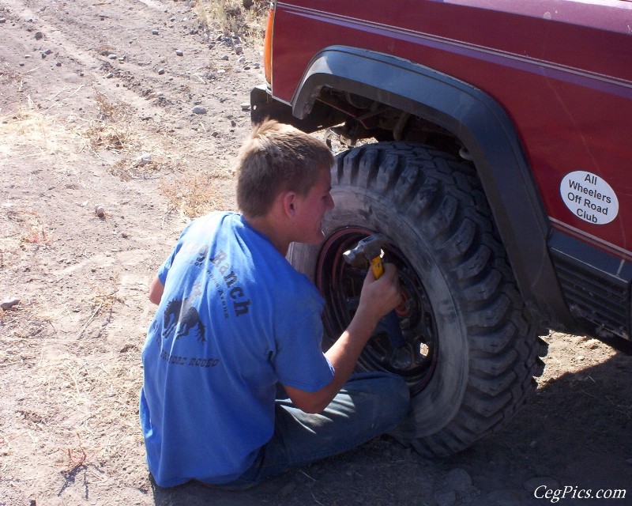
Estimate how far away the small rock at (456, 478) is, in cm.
267.0
